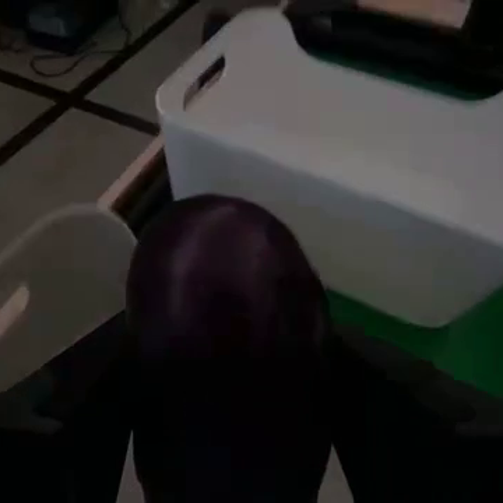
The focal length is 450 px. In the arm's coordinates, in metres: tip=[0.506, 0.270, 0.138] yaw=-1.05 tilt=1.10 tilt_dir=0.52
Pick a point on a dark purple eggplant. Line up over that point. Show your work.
Dark purple eggplant: at (221, 322)
Where the gripper would land: (230, 334)
Error right in the image ≈ -0.005 m
Error up in the image ≈ -0.015 m (measured in the arm's xy plane; from this camera angle, the point appears above the landing spot)
Image right, in the arm's axes = (cos(yaw), sin(yaw)) = (cos(-1.05), sin(-1.05)) = (0.498, -0.867)
Image up, in the arm's axes = (-sin(yaw), cos(yaw)) = (0.867, 0.498)
Move = error right · image right + error up · image up = -0.005 · (0.498, -0.867) + (-0.015) · (0.867, 0.498) = (-0.015, -0.003) m
Goal = tip + move = (0.506, 0.270) + (-0.015, -0.003) = (0.491, 0.267) m
Distance to move = √((-0.015)² + (-0.003)²) = 0.015 m
Lined up to begin with (within 0.02 m)? 0.015 < 0.02, so yes
